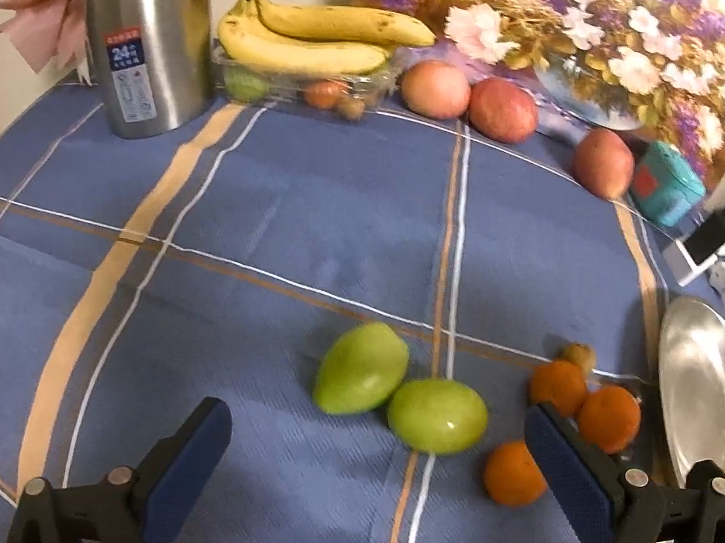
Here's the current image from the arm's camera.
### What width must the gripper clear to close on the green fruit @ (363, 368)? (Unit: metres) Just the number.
0.04

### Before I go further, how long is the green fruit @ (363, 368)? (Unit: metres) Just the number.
0.05

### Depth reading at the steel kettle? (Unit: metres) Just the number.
0.21

